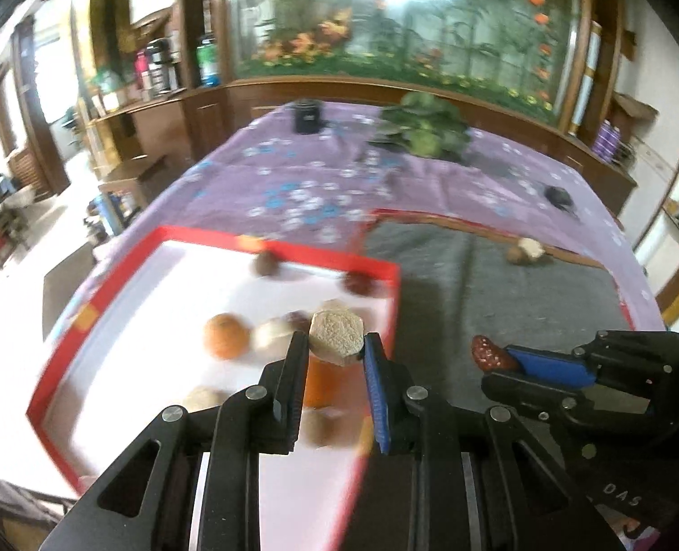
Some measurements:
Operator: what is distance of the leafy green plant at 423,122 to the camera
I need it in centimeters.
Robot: 38.7
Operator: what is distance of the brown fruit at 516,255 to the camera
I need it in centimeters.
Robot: 25.8
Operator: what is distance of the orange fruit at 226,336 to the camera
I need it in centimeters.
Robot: 17.0
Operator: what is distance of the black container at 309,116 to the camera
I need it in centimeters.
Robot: 46.6
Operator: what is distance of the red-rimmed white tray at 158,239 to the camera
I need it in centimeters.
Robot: 26.0
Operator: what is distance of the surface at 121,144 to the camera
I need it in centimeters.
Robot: 136.3
